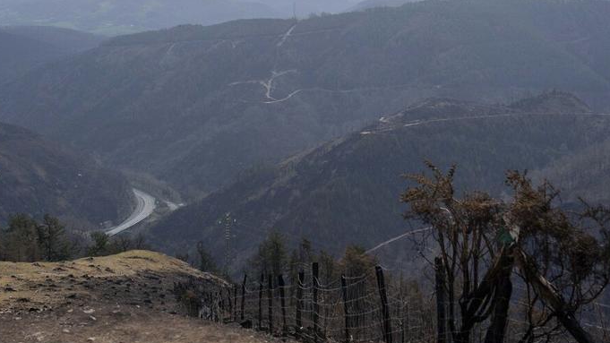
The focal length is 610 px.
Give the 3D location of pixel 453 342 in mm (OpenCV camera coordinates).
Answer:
(2477, 2849, 10238)

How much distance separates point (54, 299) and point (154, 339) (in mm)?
5085

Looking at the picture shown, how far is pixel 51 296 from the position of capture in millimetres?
15833

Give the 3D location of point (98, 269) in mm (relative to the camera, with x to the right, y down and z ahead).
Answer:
(-7752, 3660, 23110)

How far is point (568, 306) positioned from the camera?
8.53 meters

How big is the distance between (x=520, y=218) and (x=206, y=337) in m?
6.60

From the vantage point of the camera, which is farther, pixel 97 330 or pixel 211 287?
pixel 211 287

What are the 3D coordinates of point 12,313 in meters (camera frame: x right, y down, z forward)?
(-6.55, 3.19, 13.86)

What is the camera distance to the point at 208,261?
59.4 m

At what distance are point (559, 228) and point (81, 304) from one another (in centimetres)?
1142

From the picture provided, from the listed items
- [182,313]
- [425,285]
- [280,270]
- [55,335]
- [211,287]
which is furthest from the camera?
[425,285]

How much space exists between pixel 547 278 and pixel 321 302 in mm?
4974

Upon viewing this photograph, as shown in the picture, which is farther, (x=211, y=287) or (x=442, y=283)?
(x=211, y=287)

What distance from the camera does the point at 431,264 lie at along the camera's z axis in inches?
392

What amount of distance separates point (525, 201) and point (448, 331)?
2958mm

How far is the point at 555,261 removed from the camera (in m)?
8.45

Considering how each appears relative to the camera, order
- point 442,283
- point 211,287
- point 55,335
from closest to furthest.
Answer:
point 442,283 < point 55,335 < point 211,287

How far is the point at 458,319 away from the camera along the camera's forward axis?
11.5 meters

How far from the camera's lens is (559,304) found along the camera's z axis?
849 cm

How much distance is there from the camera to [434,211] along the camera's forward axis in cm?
952

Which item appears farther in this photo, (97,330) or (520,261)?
(97,330)

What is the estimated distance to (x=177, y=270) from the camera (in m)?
29.5

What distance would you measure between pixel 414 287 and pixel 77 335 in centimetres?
3451
